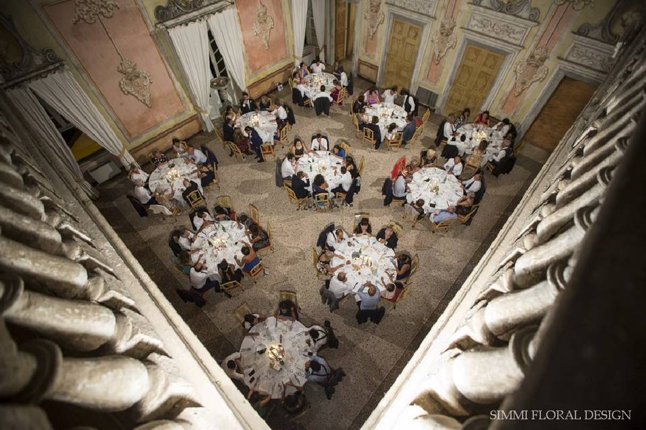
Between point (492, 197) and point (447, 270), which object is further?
point (492, 197)

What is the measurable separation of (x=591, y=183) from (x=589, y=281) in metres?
1.77

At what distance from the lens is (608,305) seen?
492mm

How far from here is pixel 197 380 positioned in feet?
6.64

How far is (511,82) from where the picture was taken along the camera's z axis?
6902 millimetres

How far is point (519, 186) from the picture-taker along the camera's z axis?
6.74 metres

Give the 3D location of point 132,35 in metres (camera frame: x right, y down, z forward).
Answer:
(-3.85, -3.62, 5.90)

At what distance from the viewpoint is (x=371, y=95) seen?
297 inches

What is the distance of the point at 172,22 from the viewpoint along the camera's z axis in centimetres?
619

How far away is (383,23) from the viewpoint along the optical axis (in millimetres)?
8008

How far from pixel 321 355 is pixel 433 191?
3.60 meters

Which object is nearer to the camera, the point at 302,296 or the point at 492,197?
the point at 302,296

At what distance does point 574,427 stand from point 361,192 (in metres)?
6.36

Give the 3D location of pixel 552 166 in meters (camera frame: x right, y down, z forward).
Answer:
(3.39, -0.71, 4.33)

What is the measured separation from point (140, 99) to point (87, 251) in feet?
19.1

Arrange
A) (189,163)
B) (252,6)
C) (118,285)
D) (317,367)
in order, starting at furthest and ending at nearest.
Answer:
(252,6), (189,163), (317,367), (118,285)

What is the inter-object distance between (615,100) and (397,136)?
168 inches

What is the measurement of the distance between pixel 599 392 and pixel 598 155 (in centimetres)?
235

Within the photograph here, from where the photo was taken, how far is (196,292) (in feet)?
15.9

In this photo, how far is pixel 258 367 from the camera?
155 inches

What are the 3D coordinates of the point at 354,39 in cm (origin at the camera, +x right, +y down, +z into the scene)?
(97, -532, 888)

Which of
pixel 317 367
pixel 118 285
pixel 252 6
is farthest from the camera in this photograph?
pixel 252 6

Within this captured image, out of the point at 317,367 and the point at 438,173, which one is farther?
the point at 438,173
